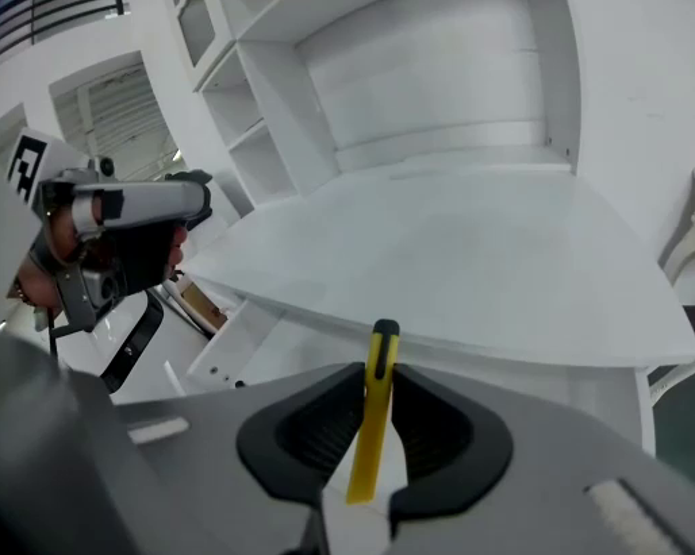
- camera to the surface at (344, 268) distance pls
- ~0.255 metres.
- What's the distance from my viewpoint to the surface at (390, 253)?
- ~0.243 metres.
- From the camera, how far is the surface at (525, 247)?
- ~0.164 metres.
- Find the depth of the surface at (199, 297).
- ~0.729 metres.
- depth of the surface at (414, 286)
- ~0.190 metres.
